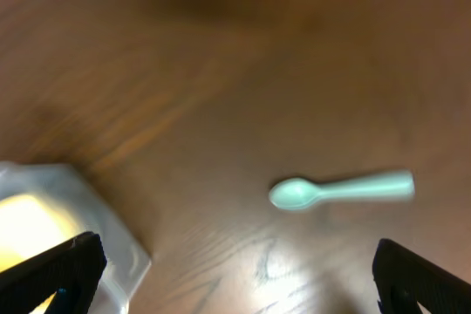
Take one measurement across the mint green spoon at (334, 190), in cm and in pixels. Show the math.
Real span ≈ 16.4 cm
Edge pixels: (269, 196), (413, 183)
Span in the image = sqrt((413 - 269)^2 + (196 - 183)^2) = 145 px
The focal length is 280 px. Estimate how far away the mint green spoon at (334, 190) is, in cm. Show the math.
Depth = focal length * real span / span in the image = 280 * 16.4 / 145 = 31.7 cm
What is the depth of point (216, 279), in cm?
34.6
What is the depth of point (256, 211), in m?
0.336
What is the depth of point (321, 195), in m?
0.324
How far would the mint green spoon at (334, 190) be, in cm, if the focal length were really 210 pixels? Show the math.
Depth = focal length * real span / span in the image = 210 * 16.4 / 145 = 23.8 cm
